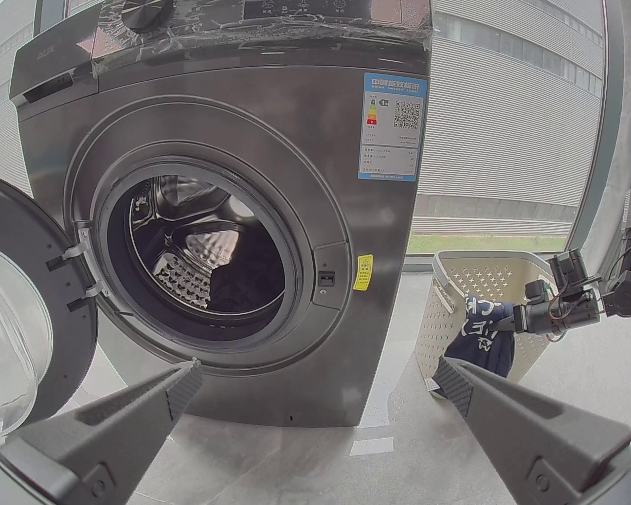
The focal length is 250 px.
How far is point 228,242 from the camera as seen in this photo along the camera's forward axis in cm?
59.5

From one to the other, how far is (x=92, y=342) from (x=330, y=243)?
441mm

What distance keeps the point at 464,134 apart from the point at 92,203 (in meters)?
1.252

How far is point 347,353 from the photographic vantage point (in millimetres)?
403

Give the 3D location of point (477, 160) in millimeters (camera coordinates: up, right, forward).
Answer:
(414, 743, 995)

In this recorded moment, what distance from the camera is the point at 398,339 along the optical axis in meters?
0.825

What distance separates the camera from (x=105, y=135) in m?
0.238

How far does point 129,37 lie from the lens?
0.175 meters

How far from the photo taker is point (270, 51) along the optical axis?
0.648 feet

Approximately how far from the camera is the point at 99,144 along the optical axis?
0.244m

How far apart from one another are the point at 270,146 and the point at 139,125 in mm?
161

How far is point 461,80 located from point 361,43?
0.993 m

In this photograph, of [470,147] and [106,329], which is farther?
[470,147]

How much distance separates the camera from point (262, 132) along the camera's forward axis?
24.2 centimetres

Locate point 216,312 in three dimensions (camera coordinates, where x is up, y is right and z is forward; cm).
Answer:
(-11.8, -19.3, 47.5)

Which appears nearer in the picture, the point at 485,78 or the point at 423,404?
the point at 423,404

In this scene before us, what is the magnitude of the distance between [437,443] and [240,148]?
2.441 ft

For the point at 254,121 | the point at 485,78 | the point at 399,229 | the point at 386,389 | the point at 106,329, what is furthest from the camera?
the point at 485,78

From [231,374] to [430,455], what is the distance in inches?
19.81

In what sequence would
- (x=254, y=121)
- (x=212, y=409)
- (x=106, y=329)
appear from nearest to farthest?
(x=254, y=121) → (x=106, y=329) → (x=212, y=409)

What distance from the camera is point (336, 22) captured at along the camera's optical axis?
179mm

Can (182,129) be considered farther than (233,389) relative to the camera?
No

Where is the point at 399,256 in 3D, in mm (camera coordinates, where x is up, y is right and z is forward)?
(-6, 105, 311)
